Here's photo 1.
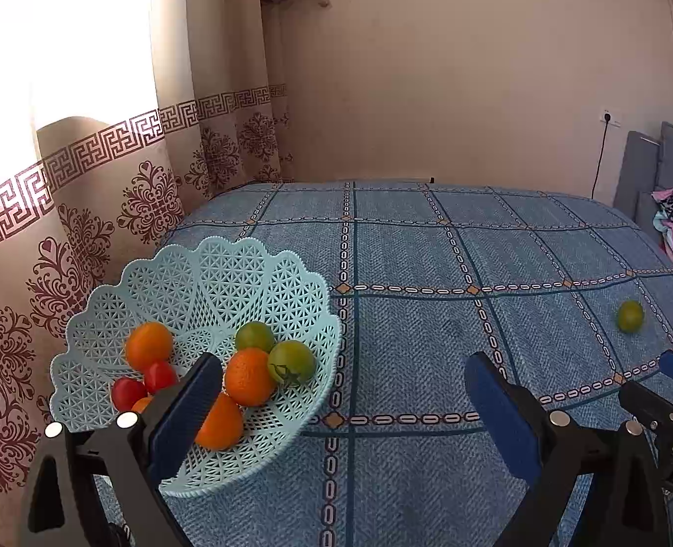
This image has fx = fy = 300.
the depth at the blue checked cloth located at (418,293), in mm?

~277 mm.

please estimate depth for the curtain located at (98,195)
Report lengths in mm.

~331 mm.

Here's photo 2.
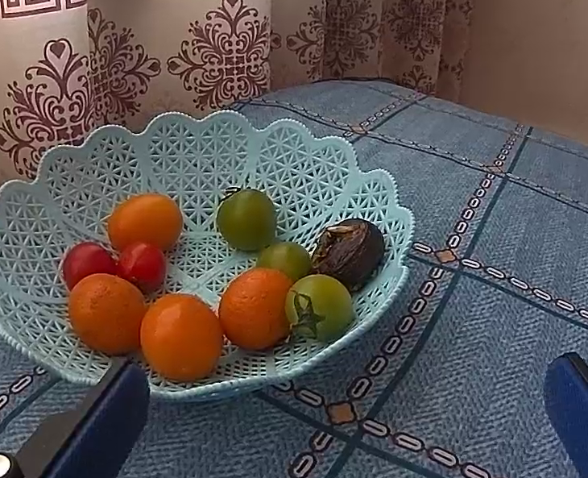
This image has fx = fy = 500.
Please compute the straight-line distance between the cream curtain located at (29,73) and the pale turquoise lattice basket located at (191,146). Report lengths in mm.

~135 mm.

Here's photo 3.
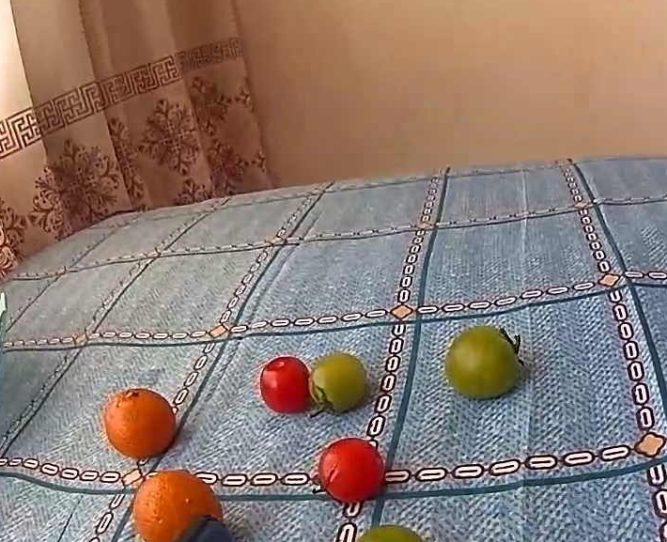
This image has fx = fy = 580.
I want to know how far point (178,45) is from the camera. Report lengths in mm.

~1194 mm.

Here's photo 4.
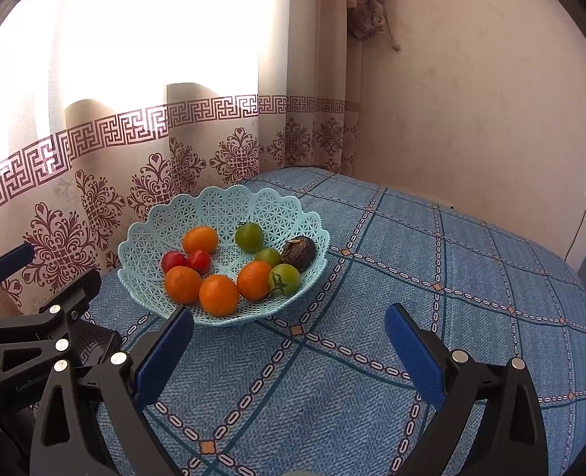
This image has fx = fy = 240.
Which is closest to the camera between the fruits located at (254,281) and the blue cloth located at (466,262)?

The fruits.

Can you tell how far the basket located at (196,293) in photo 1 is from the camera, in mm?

~257 mm.

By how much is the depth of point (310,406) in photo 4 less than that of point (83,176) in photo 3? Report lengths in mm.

694 mm.

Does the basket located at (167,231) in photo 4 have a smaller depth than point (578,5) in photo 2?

Yes.

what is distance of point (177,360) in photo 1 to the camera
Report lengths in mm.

~216 mm.

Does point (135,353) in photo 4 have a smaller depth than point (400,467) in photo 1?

Yes.

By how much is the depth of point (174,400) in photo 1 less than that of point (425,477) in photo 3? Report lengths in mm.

159 mm.

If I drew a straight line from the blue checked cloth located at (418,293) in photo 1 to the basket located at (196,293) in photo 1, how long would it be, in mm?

~205 mm.

